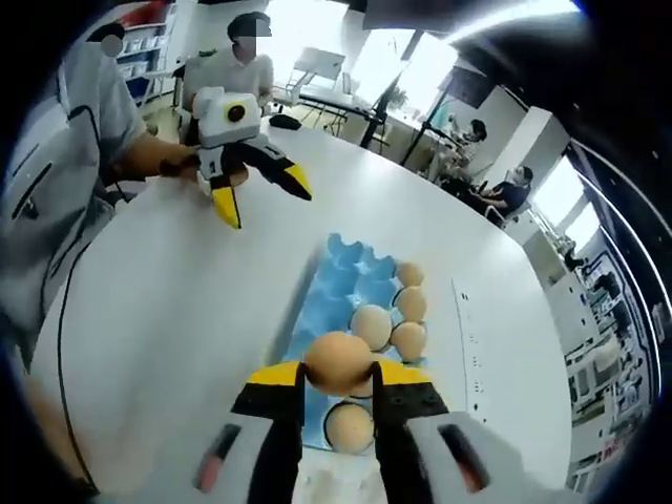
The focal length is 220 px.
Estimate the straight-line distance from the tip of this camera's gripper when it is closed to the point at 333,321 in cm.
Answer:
8.5

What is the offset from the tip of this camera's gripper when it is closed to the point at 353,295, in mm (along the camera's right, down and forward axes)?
(4, -20, 97)

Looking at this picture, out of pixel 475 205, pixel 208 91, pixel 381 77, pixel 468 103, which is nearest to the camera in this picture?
pixel 208 91

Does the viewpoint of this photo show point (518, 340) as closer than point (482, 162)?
Yes

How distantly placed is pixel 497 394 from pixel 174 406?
1.406 ft

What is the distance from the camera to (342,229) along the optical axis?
34.9 centimetres

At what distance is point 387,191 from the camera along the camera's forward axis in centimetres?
50.5

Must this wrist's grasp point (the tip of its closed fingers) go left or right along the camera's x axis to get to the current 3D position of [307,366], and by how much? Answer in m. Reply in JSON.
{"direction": "left", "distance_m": 0.028}

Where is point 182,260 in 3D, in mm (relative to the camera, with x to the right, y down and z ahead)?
(-183, 0, 212)

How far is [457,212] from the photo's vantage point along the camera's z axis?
2.057 feet

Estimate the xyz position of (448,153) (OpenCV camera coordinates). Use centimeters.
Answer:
(112.1, -109.5, 186.7)

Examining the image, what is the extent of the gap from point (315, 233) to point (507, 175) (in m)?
3.583

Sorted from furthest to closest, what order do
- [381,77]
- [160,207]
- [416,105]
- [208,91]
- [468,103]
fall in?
[416,105], [468,103], [381,77], [160,207], [208,91]

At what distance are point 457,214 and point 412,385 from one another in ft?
2.162

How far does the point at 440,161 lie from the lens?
195.5 centimetres

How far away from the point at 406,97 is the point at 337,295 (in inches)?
127.66

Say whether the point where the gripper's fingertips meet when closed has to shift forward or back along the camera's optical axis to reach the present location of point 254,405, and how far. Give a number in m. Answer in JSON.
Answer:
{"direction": "back", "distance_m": 0.063}

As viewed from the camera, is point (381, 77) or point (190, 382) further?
point (381, 77)

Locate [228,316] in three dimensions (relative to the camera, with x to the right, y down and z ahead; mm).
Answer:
(-111, 56, 199)

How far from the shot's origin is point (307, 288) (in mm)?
257

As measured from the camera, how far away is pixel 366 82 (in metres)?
0.723

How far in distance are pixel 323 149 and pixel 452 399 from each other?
0.609 m

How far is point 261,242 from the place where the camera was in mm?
275

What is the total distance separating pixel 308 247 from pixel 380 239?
13.3cm

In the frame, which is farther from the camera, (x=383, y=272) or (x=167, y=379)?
(x=383, y=272)

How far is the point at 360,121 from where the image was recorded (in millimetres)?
2389

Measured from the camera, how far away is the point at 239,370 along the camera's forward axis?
17.1 centimetres
